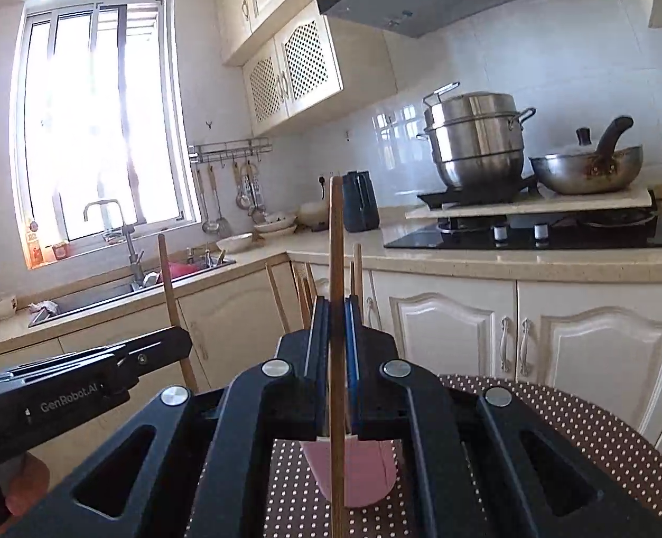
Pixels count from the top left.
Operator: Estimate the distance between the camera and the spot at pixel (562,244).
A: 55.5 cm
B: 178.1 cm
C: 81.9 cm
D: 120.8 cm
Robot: A
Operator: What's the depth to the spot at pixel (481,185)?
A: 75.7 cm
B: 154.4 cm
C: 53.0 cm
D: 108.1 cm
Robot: A
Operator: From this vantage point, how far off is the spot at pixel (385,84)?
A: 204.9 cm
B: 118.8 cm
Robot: B
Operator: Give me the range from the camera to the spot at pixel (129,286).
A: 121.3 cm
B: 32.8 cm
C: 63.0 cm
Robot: A
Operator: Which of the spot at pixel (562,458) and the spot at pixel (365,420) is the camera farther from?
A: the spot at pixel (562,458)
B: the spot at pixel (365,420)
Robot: B
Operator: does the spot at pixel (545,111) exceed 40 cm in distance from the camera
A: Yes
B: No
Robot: A
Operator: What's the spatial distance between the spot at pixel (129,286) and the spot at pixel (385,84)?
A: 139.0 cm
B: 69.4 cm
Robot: A
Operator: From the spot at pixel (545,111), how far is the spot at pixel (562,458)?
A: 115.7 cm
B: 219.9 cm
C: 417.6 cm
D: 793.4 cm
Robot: A
